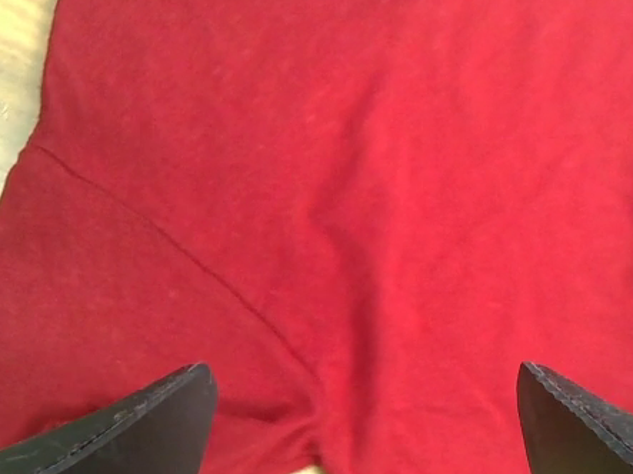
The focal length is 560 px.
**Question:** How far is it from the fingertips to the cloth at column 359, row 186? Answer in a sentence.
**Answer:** The gap from the gripper tips to the cloth at column 359, row 186 is around 0.201 m.

